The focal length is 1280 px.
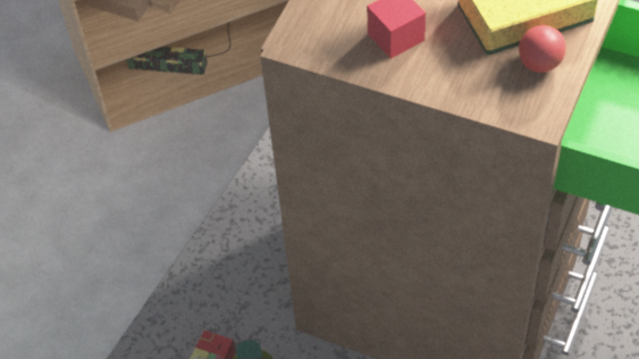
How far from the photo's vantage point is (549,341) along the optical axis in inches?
62.21

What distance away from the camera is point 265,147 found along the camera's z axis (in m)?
1.855

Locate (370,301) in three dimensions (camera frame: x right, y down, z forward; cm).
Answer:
(6.1, 14.7, 153.1)

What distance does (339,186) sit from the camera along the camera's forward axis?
1.357 m

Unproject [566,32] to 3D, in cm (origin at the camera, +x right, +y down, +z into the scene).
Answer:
(23.6, -14.0, 122.9)

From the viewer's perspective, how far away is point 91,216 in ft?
9.617

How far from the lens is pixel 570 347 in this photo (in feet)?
5.160

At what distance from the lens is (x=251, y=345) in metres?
1.491

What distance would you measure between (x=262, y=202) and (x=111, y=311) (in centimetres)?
108.4

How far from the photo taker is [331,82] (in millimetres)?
1217

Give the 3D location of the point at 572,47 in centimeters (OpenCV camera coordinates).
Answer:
(23.9, -12.5, 121.8)

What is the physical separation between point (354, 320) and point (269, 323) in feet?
0.486

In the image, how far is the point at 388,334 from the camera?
157.9 centimetres

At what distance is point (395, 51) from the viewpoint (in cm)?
121.6
